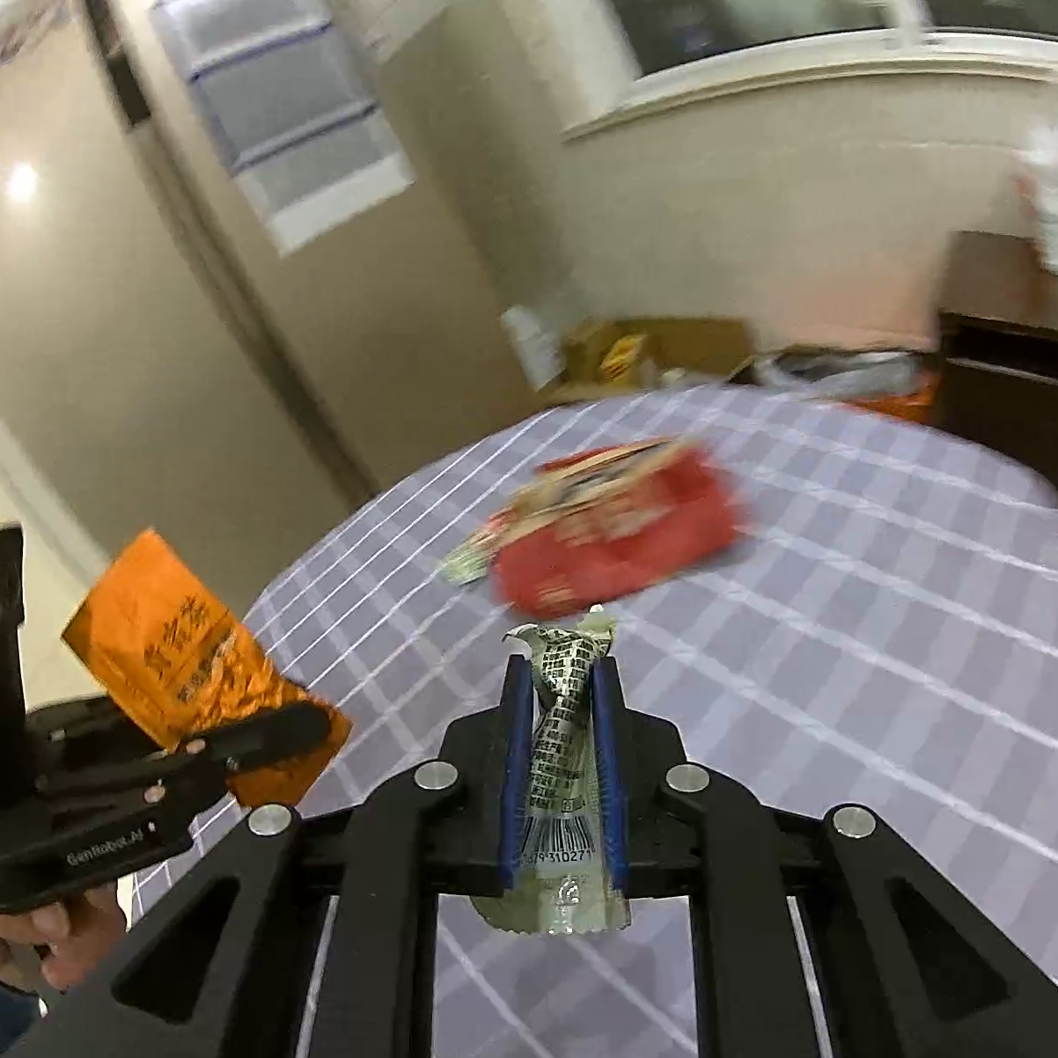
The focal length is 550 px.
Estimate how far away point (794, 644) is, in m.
0.211
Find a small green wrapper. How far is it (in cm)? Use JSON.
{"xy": [469, 563], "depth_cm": 32.6}
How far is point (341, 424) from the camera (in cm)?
90.9
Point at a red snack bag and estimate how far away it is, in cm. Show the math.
Pixel: (622, 532)
Opposite edges: (490, 563), (727, 481)
Apparent size = √((727 − 490)² + (563 − 481)²) = 251 px
Real size ≈ 12.5 cm
Distance from the camera = focal length × real size ÷ apparent size = 550 × 12.5 ÷ 251 = 27.4 cm
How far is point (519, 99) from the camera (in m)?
1.023
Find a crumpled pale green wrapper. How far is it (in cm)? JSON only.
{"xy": [564, 761], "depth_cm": 10.8}
